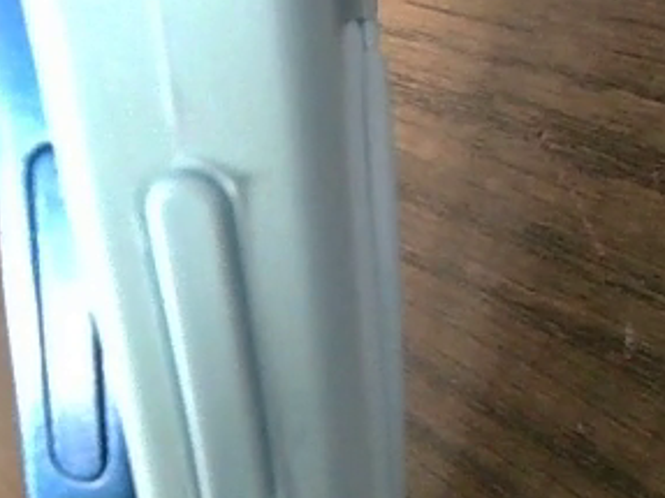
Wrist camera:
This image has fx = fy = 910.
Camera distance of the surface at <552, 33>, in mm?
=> 114 millimeters.
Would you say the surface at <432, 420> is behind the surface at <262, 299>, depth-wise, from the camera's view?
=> Yes.
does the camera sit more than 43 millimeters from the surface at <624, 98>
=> Yes.
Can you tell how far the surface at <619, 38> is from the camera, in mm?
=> 107 millimeters.
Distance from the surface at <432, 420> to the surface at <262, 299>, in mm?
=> 98 millimeters.
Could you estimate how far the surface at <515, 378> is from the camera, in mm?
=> 122 millimeters.
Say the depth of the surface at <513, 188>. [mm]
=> 120 millimeters.
